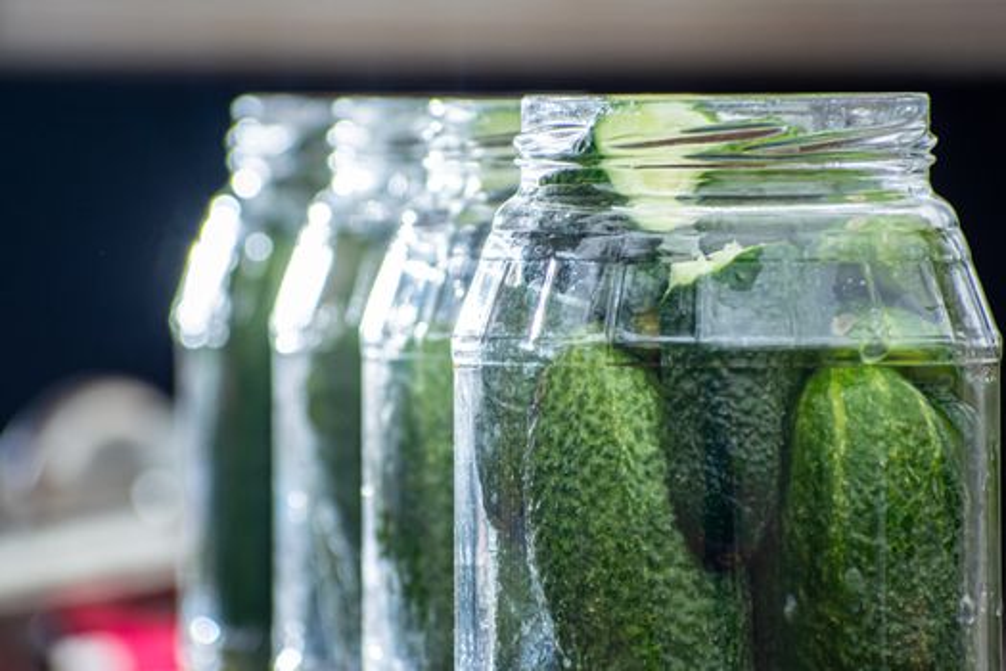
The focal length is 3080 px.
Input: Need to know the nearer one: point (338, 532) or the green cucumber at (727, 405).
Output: the green cucumber at (727, 405)
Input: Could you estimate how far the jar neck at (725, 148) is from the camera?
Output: 24.7 inches
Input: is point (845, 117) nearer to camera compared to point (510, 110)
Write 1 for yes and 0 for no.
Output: 1
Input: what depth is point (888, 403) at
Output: 24.5 inches
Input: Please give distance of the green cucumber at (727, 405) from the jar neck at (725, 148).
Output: 2.1 inches
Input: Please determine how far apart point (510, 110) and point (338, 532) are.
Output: 5.5 inches
